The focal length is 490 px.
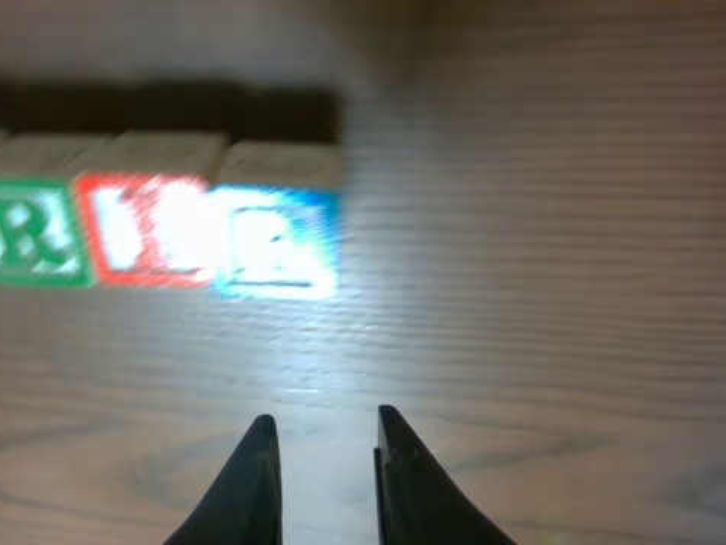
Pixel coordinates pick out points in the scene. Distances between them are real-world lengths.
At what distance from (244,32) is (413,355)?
115 mm

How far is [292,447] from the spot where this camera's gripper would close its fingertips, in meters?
0.116

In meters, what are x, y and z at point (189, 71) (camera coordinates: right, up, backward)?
(-0.044, 0.051, -0.121)

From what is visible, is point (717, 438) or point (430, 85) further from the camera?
point (717, 438)

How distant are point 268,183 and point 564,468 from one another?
0.587 feet

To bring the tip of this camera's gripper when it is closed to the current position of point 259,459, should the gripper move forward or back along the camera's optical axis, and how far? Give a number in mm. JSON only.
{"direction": "back", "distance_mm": 22}

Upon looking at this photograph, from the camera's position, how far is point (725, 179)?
5.66 inches

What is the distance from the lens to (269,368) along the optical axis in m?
0.177

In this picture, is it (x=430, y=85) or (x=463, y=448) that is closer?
(x=430, y=85)

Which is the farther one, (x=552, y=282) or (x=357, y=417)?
(x=357, y=417)

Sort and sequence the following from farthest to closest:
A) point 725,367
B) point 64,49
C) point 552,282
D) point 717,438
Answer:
1. point 717,438
2. point 725,367
3. point 552,282
4. point 64,49

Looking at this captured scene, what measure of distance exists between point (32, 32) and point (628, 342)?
0.659 feet

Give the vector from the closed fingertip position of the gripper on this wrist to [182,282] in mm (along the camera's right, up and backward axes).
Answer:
(-35, 32, -25)

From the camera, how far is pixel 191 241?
0.371 feet

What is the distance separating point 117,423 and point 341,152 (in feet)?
0.479

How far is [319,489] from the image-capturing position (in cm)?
21.9

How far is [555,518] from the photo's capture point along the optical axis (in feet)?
0.764

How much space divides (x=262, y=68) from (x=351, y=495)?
18.2 centimetres

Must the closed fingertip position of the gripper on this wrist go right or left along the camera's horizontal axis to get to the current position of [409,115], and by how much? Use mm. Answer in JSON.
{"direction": "right", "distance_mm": 22}

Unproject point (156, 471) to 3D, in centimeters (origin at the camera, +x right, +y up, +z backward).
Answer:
(-9.2, -8.9, -21.0)

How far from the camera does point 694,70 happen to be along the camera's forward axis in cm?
12.8

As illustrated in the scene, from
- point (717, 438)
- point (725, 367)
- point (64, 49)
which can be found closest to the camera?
point (64, 49)

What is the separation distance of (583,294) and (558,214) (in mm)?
32

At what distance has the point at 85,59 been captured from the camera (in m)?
0.118

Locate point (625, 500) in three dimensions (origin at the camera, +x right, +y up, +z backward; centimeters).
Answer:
(11.4, -10.0, -22.6)

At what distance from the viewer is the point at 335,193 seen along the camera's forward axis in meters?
0.109

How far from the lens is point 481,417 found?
0.636ft
